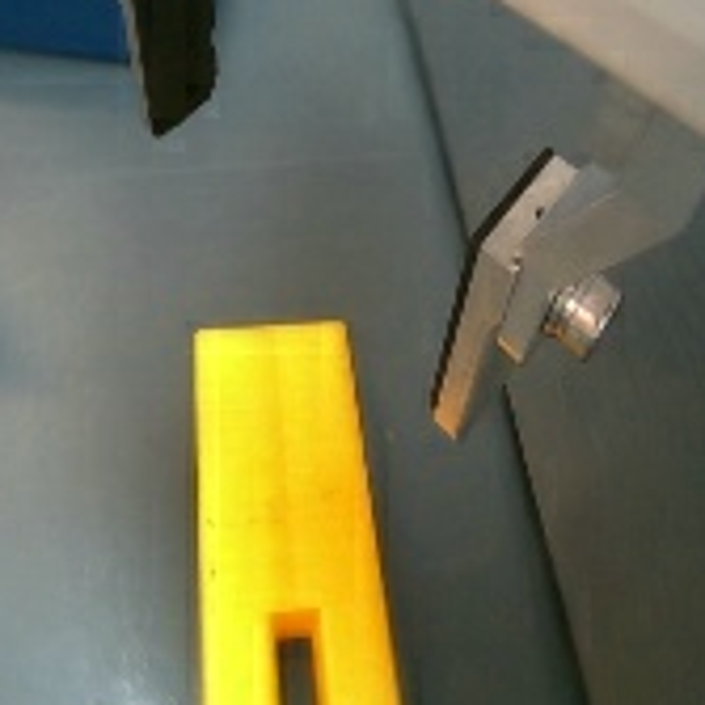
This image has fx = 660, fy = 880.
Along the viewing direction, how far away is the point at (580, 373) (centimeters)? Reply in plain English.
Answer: Estimated at 22.5 cm.
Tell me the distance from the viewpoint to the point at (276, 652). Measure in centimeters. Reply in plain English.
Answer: It's 18.2 cm away.
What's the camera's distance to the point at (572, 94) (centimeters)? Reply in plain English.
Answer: 25.6 cm, roughly.
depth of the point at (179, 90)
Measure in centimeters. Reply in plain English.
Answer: Estimated at 15.5 cm.
